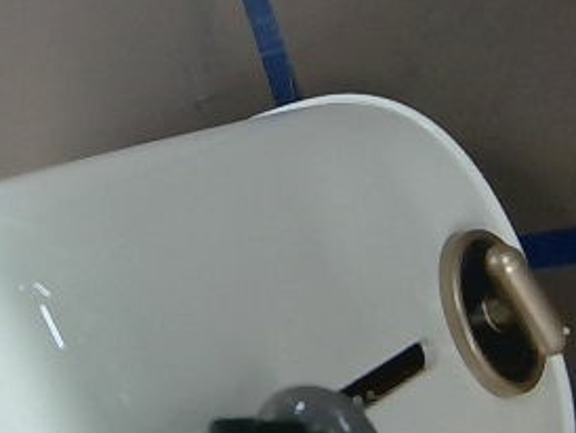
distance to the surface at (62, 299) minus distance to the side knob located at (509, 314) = -81 mm.
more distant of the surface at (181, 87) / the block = Not in this picture.
